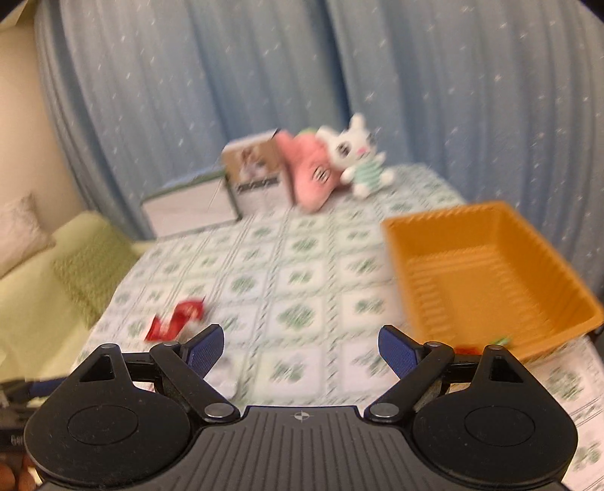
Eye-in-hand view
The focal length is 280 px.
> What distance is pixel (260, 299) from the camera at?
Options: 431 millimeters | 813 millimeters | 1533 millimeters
431 millimeters
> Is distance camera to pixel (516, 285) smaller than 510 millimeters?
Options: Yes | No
Yes
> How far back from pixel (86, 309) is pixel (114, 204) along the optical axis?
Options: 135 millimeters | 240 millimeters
240 millimeters
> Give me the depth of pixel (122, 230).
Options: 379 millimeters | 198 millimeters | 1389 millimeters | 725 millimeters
1389 millimeters
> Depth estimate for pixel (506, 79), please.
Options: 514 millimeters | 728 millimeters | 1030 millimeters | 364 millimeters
514 millimeters
